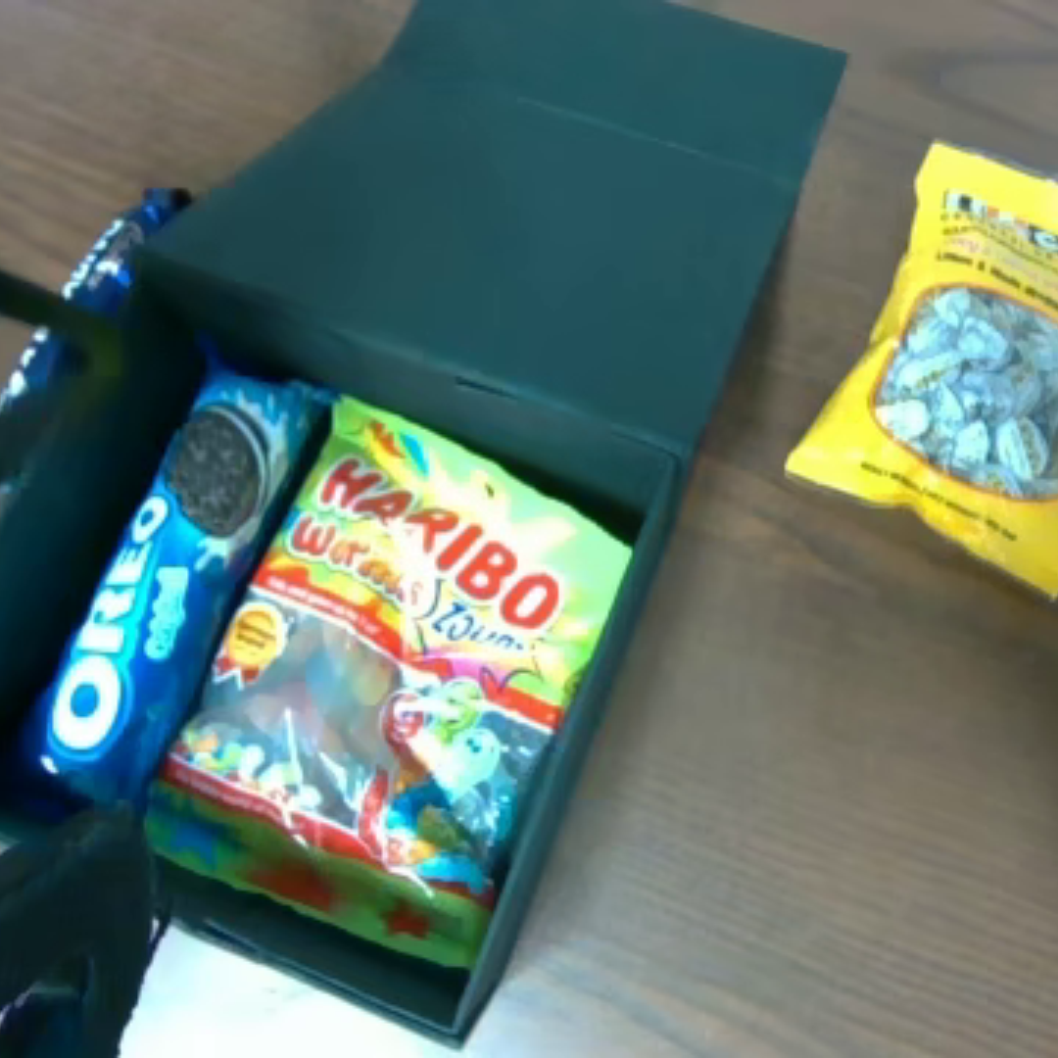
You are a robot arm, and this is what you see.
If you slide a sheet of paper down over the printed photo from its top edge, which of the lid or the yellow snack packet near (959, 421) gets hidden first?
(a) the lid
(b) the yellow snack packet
a

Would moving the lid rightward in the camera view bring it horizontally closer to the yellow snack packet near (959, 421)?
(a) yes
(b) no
a

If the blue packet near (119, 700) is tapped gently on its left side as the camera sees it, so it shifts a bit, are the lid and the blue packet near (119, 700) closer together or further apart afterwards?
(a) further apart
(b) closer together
b

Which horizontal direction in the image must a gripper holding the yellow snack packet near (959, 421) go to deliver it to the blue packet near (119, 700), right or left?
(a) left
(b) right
a

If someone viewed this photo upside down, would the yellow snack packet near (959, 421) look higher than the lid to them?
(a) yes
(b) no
a

